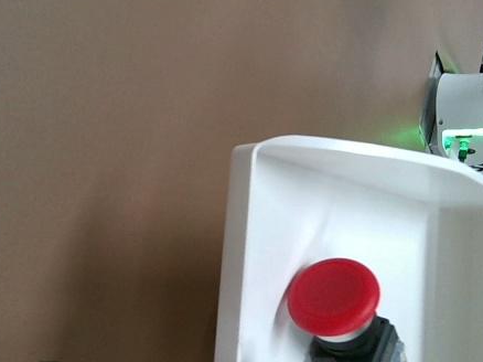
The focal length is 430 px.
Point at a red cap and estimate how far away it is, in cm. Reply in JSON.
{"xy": [334, 296], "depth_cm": 19.8}
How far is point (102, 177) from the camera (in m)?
0.285
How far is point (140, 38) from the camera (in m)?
0.306
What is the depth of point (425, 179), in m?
0.233
